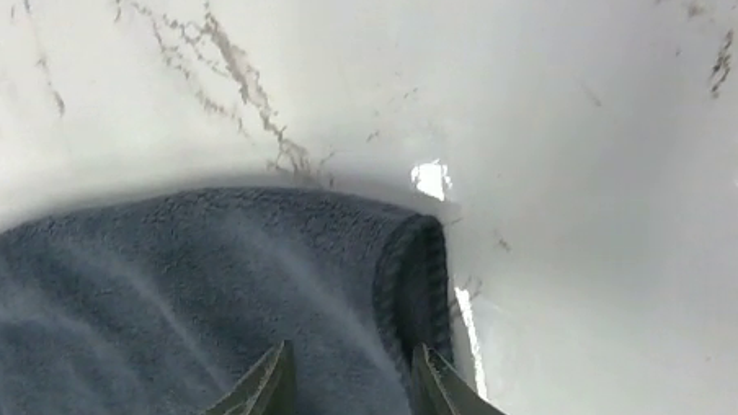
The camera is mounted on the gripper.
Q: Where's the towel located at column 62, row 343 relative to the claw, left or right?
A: left
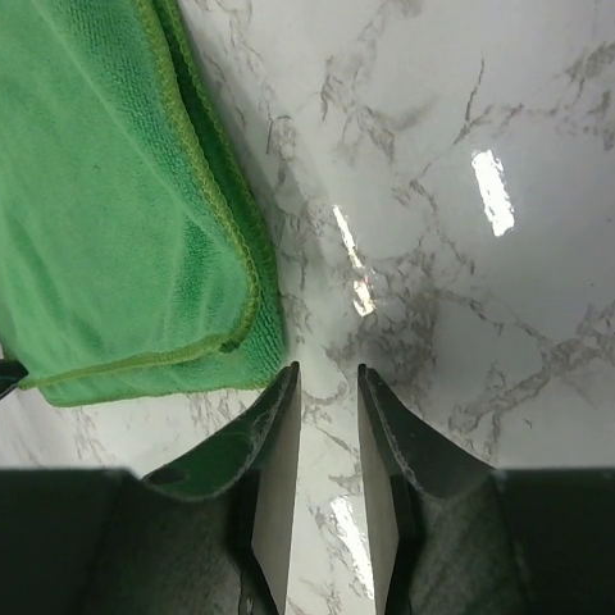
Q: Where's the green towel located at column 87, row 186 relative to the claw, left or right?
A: left
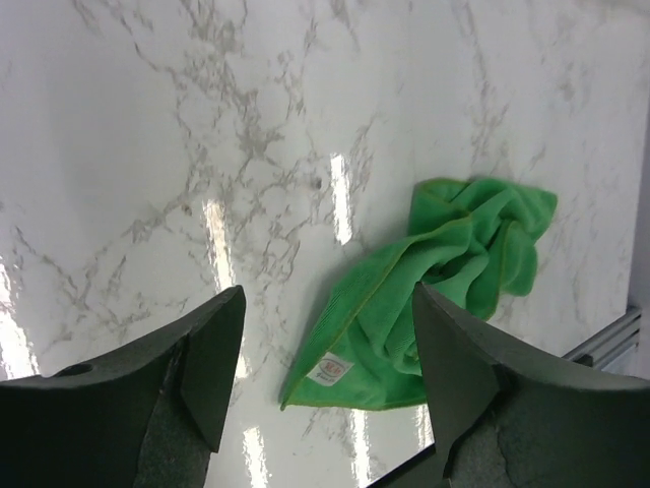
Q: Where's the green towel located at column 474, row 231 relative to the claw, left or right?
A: right
